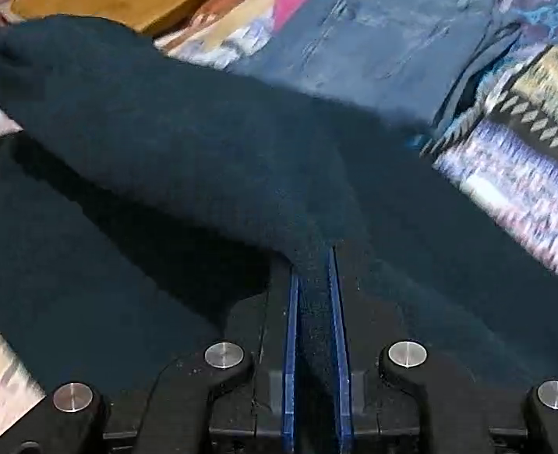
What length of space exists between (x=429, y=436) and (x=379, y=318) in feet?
0.101

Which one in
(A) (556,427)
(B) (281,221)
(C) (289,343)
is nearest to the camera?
(A) (556,427)

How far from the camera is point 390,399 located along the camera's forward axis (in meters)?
0.072

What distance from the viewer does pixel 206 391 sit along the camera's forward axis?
73 millimetres

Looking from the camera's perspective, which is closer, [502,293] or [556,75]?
[502,293]

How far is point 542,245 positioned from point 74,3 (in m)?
0.700

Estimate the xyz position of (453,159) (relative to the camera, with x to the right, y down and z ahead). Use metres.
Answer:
(0.120, -0.044, 0.314)

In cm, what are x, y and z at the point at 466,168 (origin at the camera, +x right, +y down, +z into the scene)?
(12.6, -3.7, 30.7)

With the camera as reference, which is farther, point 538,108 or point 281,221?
point 538,108

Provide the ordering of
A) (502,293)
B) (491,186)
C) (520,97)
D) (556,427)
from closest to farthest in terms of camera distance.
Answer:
(556,427)
(502,293)
(491,186)
(520,97)

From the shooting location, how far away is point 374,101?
31.6 cm

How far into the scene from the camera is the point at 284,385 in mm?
76

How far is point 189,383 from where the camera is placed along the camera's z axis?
7.5 centimetres

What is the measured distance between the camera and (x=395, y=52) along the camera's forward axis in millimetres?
381

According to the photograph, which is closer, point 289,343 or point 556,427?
point 556,427

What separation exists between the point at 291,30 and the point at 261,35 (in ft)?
0.252

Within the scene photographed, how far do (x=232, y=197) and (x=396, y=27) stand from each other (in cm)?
35.9

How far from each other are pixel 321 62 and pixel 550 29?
0.279 metres

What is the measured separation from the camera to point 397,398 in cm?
7.3

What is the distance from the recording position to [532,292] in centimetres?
20.3

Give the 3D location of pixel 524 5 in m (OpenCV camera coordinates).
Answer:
(0.310, -0.267, 0.501)

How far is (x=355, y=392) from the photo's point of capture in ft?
0.241

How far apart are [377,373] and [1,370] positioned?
0.175 metres
